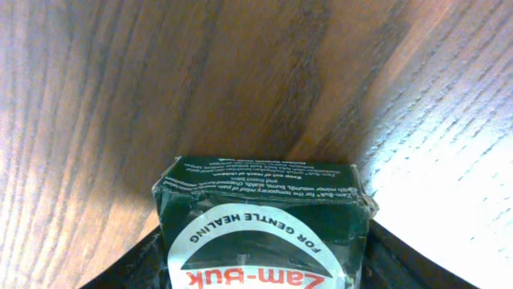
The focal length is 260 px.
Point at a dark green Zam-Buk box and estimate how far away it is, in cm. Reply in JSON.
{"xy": [264, 217], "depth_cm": 7.1}
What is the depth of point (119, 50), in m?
0.09
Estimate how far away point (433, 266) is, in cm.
5.8
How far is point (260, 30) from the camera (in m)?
0.08
